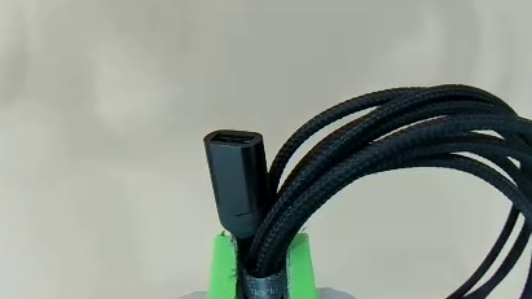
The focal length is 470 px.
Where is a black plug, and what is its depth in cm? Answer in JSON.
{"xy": [237, 174], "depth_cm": 12.9}
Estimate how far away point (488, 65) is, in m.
0.295
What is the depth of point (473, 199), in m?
0.314
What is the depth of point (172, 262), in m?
0.330
